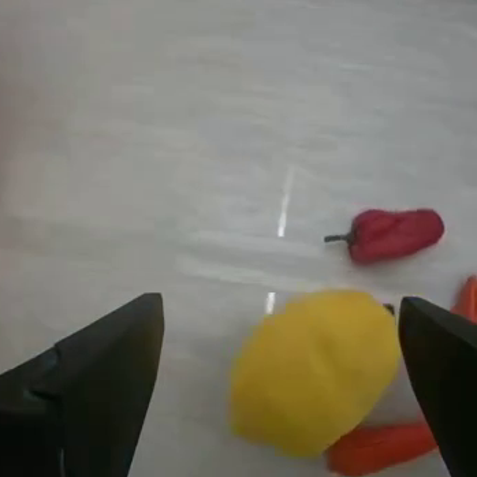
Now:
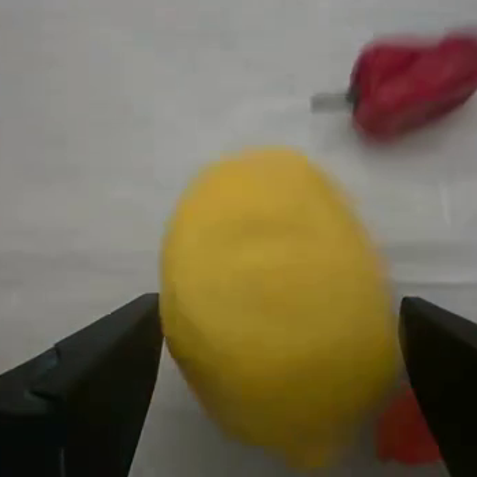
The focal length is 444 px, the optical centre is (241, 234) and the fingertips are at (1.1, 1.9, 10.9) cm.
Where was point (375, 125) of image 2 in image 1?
[360, 256]
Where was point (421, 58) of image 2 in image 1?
[397, 222]
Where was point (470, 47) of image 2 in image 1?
[429, 219]
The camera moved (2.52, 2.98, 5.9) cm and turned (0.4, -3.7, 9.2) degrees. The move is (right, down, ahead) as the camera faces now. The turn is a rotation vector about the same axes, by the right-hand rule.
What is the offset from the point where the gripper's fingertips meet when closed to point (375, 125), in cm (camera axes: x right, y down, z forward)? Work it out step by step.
In image 1: (360, 256)
Lens distortion: small
With the camera's turn undone = (360, 256) rotated by (-0.4, 3.7, -9.2) degrees = (394, 238)
Shift in y = 238 − 125 = 113 px
Pixels from centre = 238 − 234 = 4 px
Depth = (focal length × move down − pixels from centre × move ahead) / shift = (444 × 2.98 − 4 × 5.9) / 113 = (1323.12 − 23.6) / 113 = 1299.52 / 113 = 11.5 cm
Right of the camera = (x − centre x) × depth / focal length = (375 − 241) × 11.5 / 444 = 3.5 cm
Down from the camera = (y − centre y) × depth / focal length = (125 − 234) × 11.5 / 444 = -2.8 cm
Offset = (right, down, depth) − fingertips = (3.5, -2.8, 11.5) − (1.1, 1.9, 10.9) = (2.4, -4.7, 0.6) cm
Would closing now pinch that exact spot? no
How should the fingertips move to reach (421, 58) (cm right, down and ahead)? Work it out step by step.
In image 1: (397, 222)
Lens distortion: small
With the camera's turn undone = (397, 222) rotated by (-0.4, 3.7, -9.2) degrees = (426, 197)
Shift in y = 197 − 58 = 139 px
Pixels from centre = 197 − 234 = -37 px
Depth = (focal length × move down − pixels from centre × move ahead) / shift = (444 × 2.98 − (-37) × 5.9) / 139 = (1323.12 − (-218.3)) / 139 = 1541.42 / 139 = 11.1 cm
Right of the camera = (x − centre x) × depth / focal length = (421 − 241) × 11.1 / 444 = 4.5 cm
Down from the camera = (y − centre y) × depth / focal length = (58 − 234) × 11.1 / 444 = -4.4 cm
Offset = (right, down, depth) − fingertips = (4.5, -4.4, 11.1) − (1.1, 1.9, 10.9) = (3.4, -6.3, 0.2) cm
Would closing now pinch that exact spot? no
